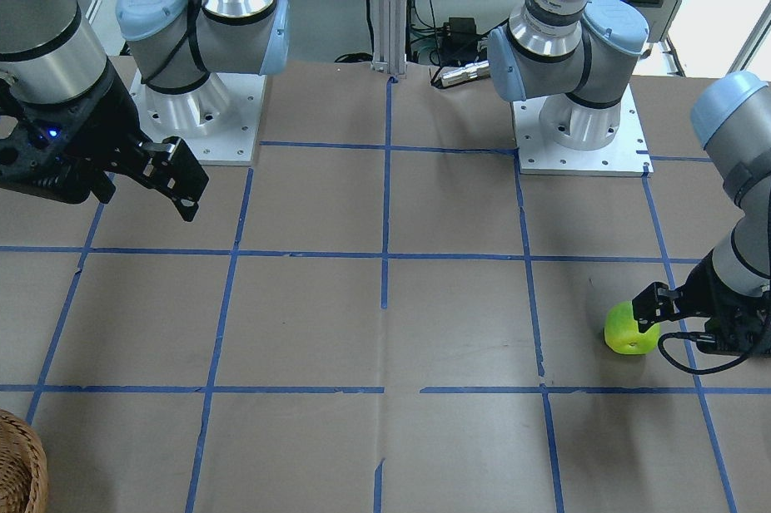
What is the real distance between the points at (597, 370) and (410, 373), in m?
0.285
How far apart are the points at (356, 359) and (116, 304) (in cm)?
38.6
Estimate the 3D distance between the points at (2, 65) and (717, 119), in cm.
59.7
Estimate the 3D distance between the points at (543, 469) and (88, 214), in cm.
84.8
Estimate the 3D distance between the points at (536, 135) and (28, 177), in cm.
87.5
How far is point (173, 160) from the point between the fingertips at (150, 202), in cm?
11.8
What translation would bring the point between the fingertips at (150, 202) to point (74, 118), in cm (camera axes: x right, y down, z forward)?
1.7, -3.7, -15.5
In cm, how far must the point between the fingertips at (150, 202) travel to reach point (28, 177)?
18.0
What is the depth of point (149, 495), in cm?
76.5
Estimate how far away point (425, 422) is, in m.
0.829
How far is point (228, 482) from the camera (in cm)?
77.5
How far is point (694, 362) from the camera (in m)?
0.898
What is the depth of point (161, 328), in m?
0.885
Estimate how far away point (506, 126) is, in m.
1.130
